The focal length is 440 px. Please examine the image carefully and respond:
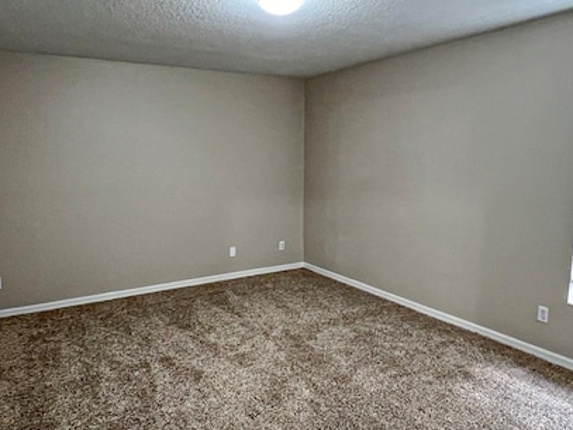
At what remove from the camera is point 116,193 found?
4473 millimetres

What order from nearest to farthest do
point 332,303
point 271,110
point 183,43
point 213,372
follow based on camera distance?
point 213,372
point 183,43
point 332,303
point 271,110

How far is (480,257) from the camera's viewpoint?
3693mm

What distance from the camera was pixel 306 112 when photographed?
5585 millimetres

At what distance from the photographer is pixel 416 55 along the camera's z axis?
4.07 meters

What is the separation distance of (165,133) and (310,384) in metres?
3.03

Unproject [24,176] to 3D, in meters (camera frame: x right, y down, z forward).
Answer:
(-2.43, -0.35, 3.99)

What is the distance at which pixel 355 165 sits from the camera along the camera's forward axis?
488 cm

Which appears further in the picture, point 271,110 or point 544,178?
point 271,110

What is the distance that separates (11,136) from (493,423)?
4321 millimetres

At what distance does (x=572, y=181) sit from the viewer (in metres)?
3.08

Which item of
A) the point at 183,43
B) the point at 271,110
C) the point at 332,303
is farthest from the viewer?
the point at 271,110

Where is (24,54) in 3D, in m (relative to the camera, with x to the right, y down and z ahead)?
(-2.36, -1.44, 3.88)

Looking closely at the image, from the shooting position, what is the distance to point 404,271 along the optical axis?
4.40 meters

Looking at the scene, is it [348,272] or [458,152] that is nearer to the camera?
[458,152]

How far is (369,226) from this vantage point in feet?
15.7

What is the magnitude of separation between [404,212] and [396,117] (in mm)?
918

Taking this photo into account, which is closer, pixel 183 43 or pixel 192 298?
pixel 183 43

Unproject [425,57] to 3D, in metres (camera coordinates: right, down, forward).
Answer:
(1.23, -1.40, 3.98)

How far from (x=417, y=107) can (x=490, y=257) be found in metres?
1.48

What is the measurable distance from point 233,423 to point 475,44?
3.29 meters

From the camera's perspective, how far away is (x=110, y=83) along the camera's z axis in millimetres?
4334

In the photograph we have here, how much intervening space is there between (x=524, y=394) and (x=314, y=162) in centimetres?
341
